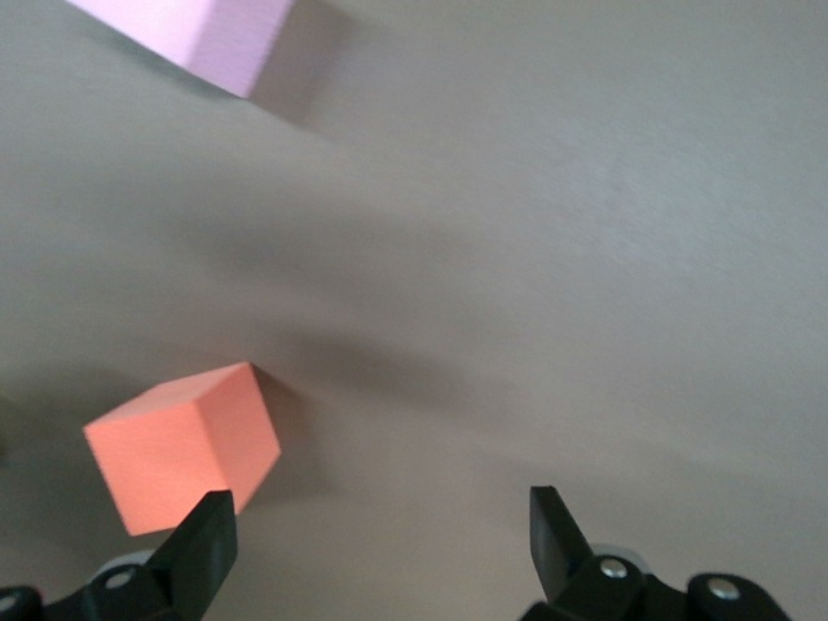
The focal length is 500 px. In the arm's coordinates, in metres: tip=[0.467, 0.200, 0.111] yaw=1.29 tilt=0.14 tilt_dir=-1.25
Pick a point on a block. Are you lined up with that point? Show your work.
Block: at (194, 436)
Going straight down, the gripper lands at: (419, 379)
Error right in the picture ≈ -0.095 m
Error up in the picture ≈ -0.007 m
Picture right, in the arm's axes = (cos(yaw), sin(yaw)) = (cos(1.29), sin(1.29)) = (0.277, 0.961)
Picture up, in the arm's axes = (-sin(yaw), cos(yaw)) = (-0.961, 0.277)
Move = error right × picture right + error up × picture up = -0.095 × (0.277, 0.961) + (-0.007) × (-0.961, 0.277) = (-0.020, -0.093) m
New position = tip + move = (0.467, 0.200) + (-0.020, -0.093) = (0.447, 0.107) m
Length of the move = √((-0.020)² + (-0.093)²) = 0.095 m
Lined up (within 0.02 m)? 0.095 ≥ 0.02, so no
